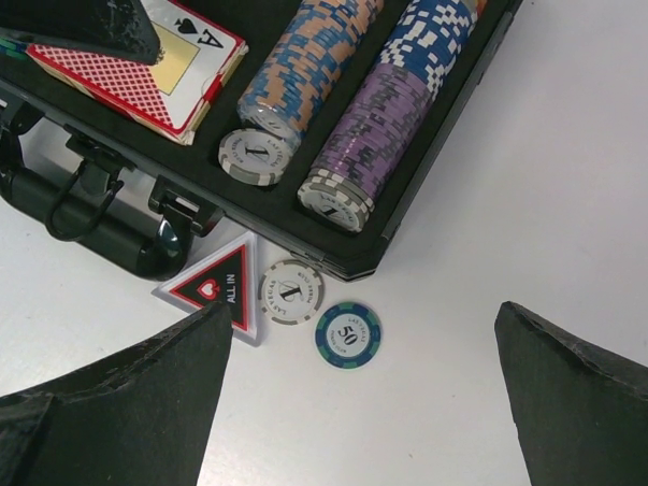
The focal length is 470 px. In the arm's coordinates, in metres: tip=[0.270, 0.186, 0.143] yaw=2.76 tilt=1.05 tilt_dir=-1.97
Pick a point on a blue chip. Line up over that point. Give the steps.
Blue chip: pixel (347, 332)
Going straight down, the gripper lands at: (358, 319)
Offset right in the image ≈ -0.006 m
Offset up in the image ≈ -0.008 m
Image right, in the arm's axes = (cos(yaw), sin(yaw)) = (cos(2.76), sin(2.76)) = (-0.928, 0.372)
Image up, in the arm's axes = (-sin(yaw), cos(yaw)) = (-0.372, -0.928)
Move = offset right × image right + offset up × image up = -0.006 × (-0.928, 0.372) + (-0.008) × (-0.372, -0.928) = (0.009, 0.005) m
Target = tip + move = (0.270, 0.186) + (0.009, 0.005) = (0.279, 0.191) m
Length of the move = √(0.009² + 0.005²) = 0.010 m
Lined up before the move (within 0.02 m)? 0.010 < 0.02, so yes
